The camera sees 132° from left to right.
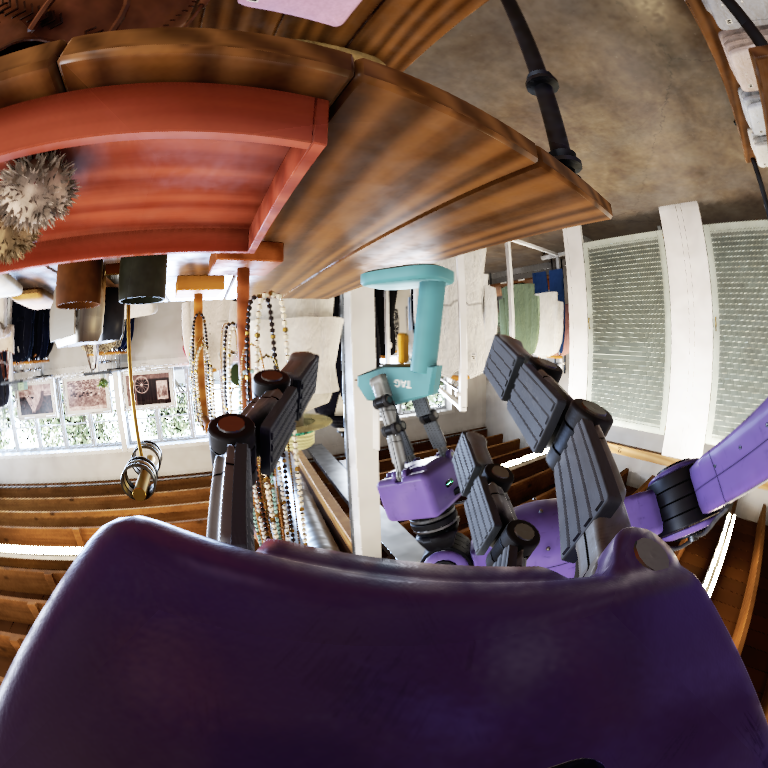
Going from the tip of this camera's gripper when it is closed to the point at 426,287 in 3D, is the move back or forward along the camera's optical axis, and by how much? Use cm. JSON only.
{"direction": "forward", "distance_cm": 22.1}

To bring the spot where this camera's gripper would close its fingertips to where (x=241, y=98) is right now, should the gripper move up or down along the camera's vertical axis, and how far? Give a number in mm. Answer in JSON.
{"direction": "up", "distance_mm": 184}

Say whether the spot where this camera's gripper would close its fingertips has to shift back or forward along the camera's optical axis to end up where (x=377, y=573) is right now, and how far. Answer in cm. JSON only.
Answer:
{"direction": "back", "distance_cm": 11.0}

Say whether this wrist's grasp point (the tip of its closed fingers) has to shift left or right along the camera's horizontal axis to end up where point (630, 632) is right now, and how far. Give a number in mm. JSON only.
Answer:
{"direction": "right", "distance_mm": 22}

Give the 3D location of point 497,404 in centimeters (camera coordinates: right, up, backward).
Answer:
(203.2, -36.7, -573.9)

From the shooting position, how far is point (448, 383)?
2.574m

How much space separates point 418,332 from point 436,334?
2.1 centimetres

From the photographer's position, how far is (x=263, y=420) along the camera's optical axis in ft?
0.350

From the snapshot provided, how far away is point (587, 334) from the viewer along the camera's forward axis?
2.867 meters

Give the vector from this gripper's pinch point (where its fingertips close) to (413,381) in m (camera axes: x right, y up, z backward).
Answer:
(0.030, 0.012, -0.251)

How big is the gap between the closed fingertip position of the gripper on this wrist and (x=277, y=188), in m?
0.225

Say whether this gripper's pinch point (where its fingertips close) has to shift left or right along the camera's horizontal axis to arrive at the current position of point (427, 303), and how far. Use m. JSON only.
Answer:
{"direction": "right", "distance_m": 0.044}

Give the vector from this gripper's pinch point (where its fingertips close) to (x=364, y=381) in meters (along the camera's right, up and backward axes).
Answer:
(-0.032, 0.013, -0.298)

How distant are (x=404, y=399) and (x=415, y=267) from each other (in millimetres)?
158

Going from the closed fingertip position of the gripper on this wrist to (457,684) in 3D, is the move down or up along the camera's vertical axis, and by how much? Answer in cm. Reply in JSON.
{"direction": "down", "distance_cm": 1.6}

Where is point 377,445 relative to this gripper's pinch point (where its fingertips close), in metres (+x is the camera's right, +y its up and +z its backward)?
(-0.015, -0.076, -0.309)

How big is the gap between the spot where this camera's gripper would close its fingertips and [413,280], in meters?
0.256

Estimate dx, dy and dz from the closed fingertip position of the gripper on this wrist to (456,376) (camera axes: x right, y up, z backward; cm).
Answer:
(47.3, 5.9, -202.4)

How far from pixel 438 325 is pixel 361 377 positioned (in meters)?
0.130

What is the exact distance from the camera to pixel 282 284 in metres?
0.844
